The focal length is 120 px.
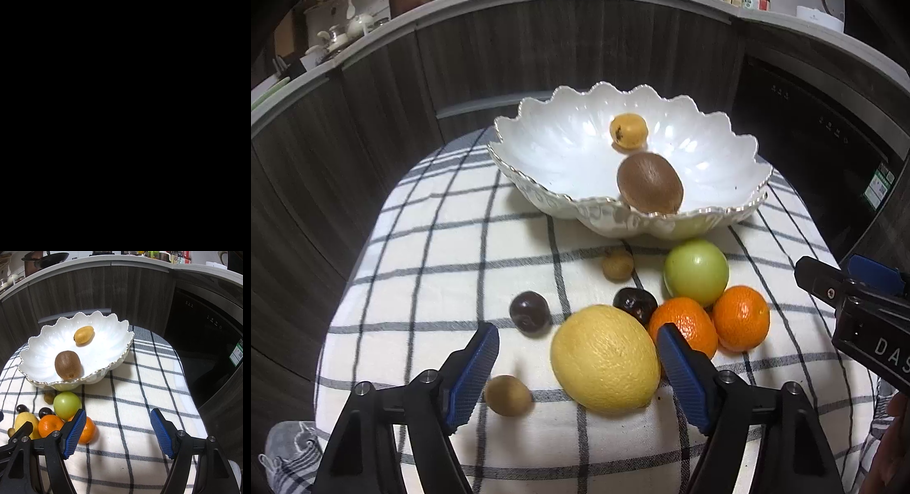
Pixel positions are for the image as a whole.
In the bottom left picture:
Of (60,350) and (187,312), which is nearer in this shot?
(60,350)

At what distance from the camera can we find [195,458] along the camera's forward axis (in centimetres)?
12.8

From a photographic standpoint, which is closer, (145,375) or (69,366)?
(69,366)

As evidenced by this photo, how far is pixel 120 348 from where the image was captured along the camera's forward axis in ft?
0.853

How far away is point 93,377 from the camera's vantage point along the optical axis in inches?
6.63

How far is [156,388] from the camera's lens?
229mm

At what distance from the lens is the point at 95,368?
0.250 metres

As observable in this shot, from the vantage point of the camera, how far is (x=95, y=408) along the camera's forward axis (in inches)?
7.79

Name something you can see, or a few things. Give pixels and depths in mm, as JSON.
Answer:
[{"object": "green apple", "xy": [67, 405], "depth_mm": 156}, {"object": "brown kiwi", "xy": [68, 364], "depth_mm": 199}, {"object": "black appliance", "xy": [210, 335], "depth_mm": 344}, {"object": "small yellow-orange fruit", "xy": [84, 335], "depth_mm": 289}, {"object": "yellow lemon", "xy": [24, 417], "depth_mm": 125}, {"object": "checked cloth", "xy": [135, 400], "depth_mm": 210}]

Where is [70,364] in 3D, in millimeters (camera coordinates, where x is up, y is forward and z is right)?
(15, 200, -95)

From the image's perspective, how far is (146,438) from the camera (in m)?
0.163

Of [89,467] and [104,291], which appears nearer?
[89,467]

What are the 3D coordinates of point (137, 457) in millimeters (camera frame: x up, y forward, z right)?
(-129, 141, 25)

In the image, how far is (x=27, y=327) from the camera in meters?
0.677

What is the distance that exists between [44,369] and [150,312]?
0.743 m

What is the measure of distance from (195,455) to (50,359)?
1.322 ft

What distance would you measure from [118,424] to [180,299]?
700mm

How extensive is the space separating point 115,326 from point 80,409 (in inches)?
10.13
